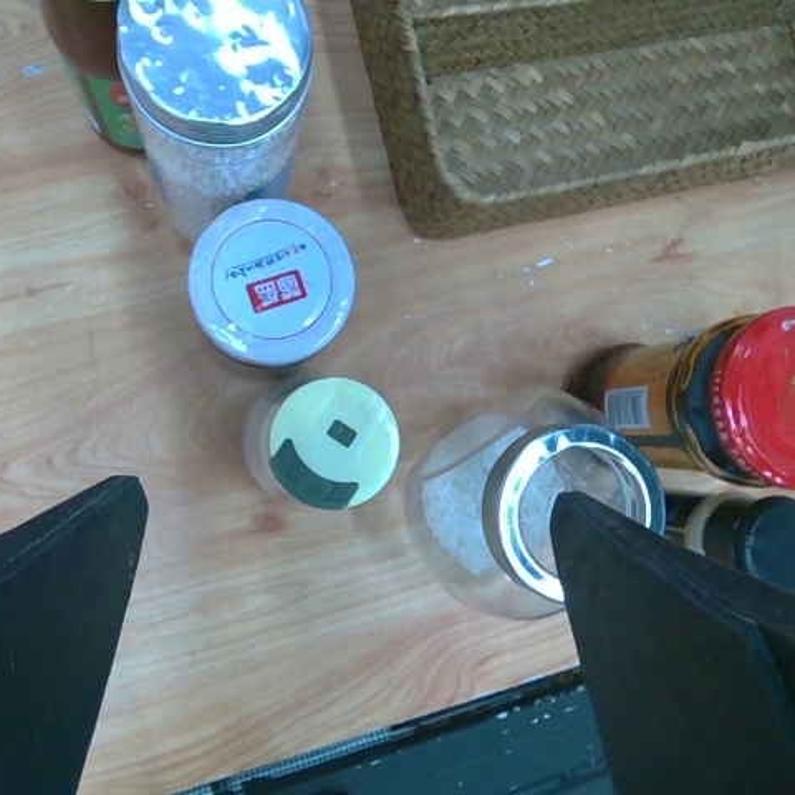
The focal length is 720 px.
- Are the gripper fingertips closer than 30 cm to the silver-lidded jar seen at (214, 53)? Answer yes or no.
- yes
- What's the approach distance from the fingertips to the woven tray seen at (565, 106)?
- 29.0 cm
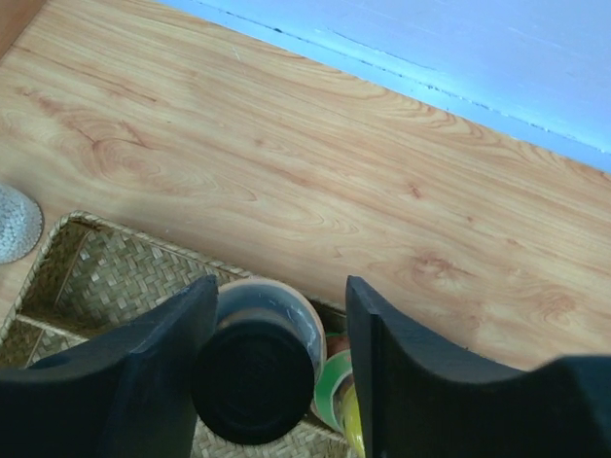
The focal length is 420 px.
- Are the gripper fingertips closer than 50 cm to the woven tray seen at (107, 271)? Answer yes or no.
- yes
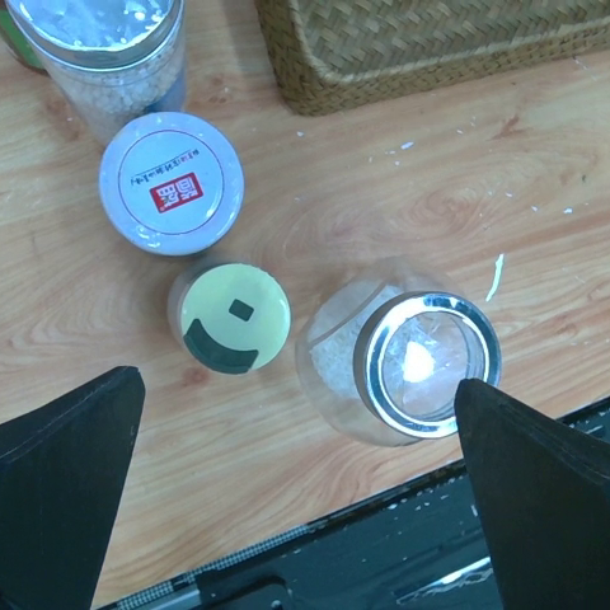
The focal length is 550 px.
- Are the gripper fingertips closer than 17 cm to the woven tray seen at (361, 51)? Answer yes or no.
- no
